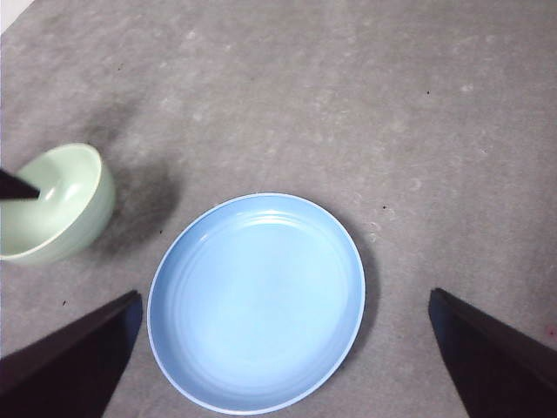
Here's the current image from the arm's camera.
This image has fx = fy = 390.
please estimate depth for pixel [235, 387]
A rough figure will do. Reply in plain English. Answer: About 331 mm.
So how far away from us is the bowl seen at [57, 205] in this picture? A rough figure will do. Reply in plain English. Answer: It's roughly 430 mm from the lens.
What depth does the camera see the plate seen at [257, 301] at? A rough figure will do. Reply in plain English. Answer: Depth: 371 mm.
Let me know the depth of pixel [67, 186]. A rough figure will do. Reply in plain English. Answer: Roughly 433 mm.
